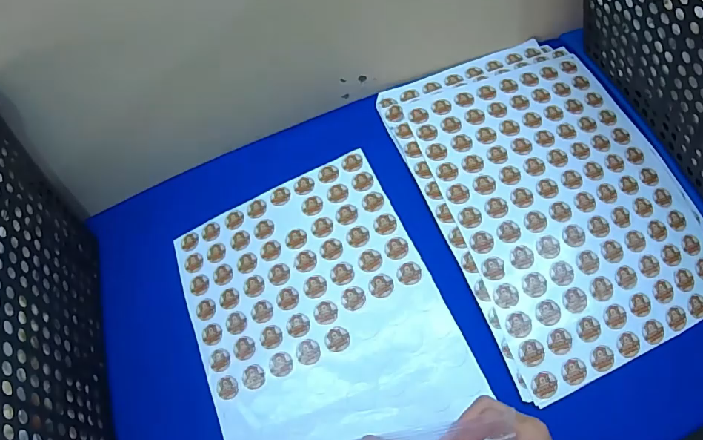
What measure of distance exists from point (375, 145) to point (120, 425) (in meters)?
0.55

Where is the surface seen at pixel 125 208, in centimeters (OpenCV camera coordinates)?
(-36.2, -2.1, 66.5)

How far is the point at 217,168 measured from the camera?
68.1 cm

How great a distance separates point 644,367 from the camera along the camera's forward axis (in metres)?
0.43

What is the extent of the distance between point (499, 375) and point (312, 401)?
0.22 metres

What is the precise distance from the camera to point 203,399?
0.53 metres

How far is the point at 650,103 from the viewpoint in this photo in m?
0.53

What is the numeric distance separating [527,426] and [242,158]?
1.851 ft

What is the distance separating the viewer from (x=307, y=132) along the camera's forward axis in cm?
70.0

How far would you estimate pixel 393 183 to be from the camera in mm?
629

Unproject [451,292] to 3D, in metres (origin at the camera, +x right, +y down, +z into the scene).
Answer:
(0.120, 0.086, 0.533)

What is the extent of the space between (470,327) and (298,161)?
0.35 m

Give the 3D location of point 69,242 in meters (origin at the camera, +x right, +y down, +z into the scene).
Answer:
(-0.413, 0.029, 0.572)

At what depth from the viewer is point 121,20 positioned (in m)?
0.55

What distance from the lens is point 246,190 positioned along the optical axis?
67.2 centimetres

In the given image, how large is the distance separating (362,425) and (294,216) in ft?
0.98

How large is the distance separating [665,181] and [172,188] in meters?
0.73

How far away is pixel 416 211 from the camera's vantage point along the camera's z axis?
23.57 inches
